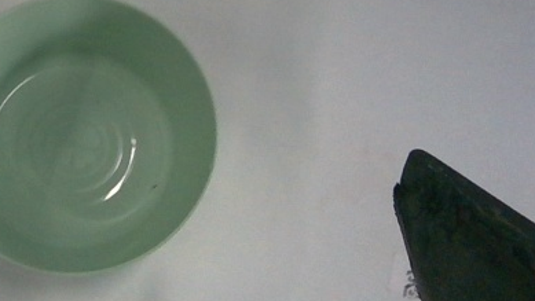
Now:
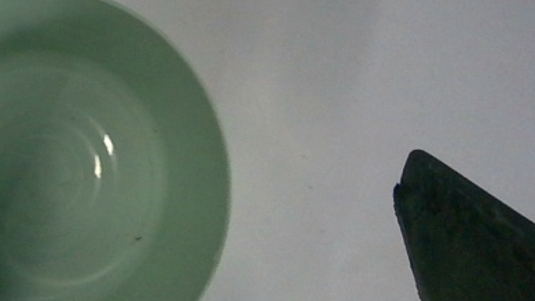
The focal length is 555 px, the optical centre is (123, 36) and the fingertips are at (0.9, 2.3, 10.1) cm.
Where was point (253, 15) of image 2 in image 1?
[231, 24]
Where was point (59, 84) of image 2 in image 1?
[86, 77]
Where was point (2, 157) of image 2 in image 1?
[47, 132]
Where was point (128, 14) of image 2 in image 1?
[137, 15]
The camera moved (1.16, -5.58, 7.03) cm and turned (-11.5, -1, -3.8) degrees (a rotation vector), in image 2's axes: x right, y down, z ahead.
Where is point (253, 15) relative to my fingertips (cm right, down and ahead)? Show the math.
Match in image 1: (231, 24)
Lens distortion: small
Without the rotation = (231, 24) rotated by (11.5, 1, 3.8) degrees = (248, -82)
Disparity in y = -82 - 15 = -97 px
Pixels from centre = -82 - 36 = -118 px
Depth = (focal length * move down - pixels from centre * move ahead) / disparity = (555 * (-5.58) - (-118) * 7.03) / (-97) = (-3096.9 - (-829.54)) / (-97) = -2267.36 / (-97) = 23.4 cm
Right of the camera = (x - centre x) * depth / focal length = (253 - 123) * 23.4 / 555 = 5.5 cm
Down from the camera = (y - centre y) * depth / focal length = (15 - 36) * 23.4 / 555 = -0.9 cm
Offset = (right, down, depth) - fingertips = (5.5, -0.9, 23.4) - (0.9, 2.3, 10.1) = (4.6, -3.2, 13.3) cm
Would the fingertips close on that exact spot? no
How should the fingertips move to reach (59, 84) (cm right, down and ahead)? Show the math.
Match in image 1: (86, 77)
Lens distortion: small
Without the rotation = (86, 77) rotated by (11.5, 1, 3.8) degrees = (97, -37)
Disparity in y = -37 - 84 = -121 px
Pixels from centre = -37 - 36 = -73 px
Depth = (focal length * move down - pixels from centre * move ahead) / disparity = (555 * (-5.58) - (-73) * 7.03) / (-121) = (-3096.9 - (-513.19)) / (-121) = -2583.71 / (-121) = 21.4 cm
Right of the camera = (x - centre x) * depth / focal length = (59 - 123) * 21.4 / 555 = -2.5 cm
Down from the camera = (y - centre y) * depth / focal length = (84 - 36) * 21.4 / 555 = 1.9 cm
Offset = (right, down, depth) - fingertips = (-2.5, 1.9, 21.4) - (0.9, 2.3, 10.1) = (-3.4, -0.4, 11.3) cm
Would the fingertips close on that exact spot? no
